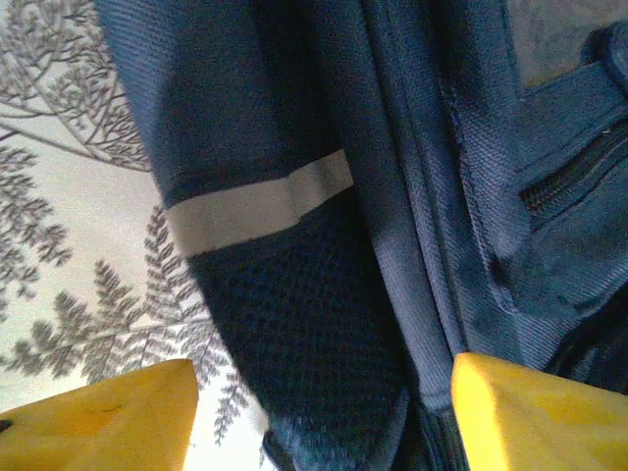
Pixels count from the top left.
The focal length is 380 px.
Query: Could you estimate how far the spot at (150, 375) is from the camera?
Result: 8.2cm
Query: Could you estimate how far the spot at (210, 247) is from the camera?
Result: 7.6cm
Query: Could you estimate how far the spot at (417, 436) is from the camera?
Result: 11.3cm
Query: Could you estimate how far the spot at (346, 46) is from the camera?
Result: 9.0cm
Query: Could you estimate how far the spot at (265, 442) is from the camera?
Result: 12.9cm
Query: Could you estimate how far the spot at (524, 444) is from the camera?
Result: 6.3cm
